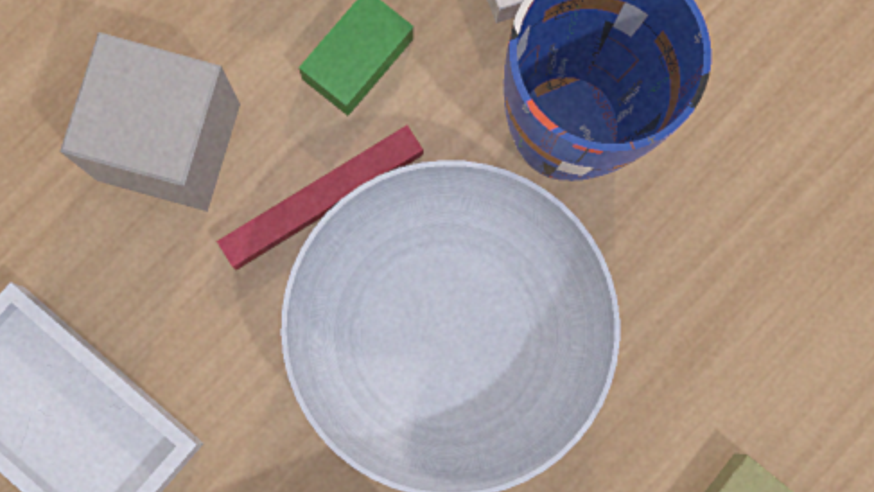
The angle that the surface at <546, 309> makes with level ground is 35 deg.
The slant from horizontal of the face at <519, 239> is 43 deg.
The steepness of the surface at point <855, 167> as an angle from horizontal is 0 deg.
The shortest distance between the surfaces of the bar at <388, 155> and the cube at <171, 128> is 1.3 centimetres.
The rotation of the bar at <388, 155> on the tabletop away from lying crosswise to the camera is 33 deg.
